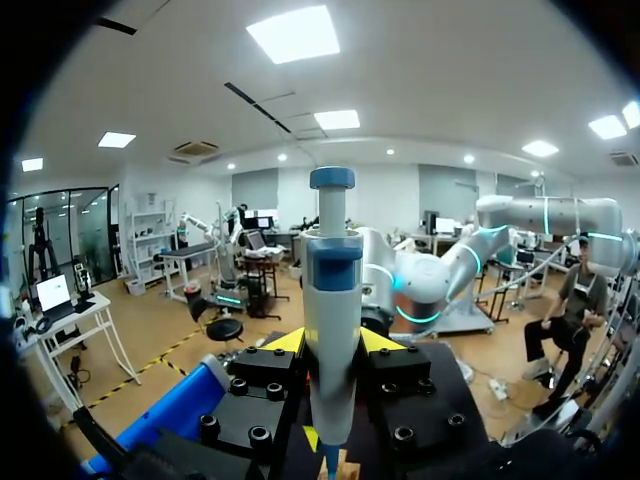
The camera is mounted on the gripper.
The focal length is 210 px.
Operator: What's the depth of point x=481, y=286 in this frame?
[A] 2.41 m
[B] 1.21 m
Robot: A
Operator: Give the depth of point x=486, y=237 relative to the camera.
[A] 0.48 m
[B] 1.02 m
Robot: A
Operator: How far off is point x=442, y=169 from whoever took this picture?
[A] 7.26 m
[B] 4.65 m
Robot: B
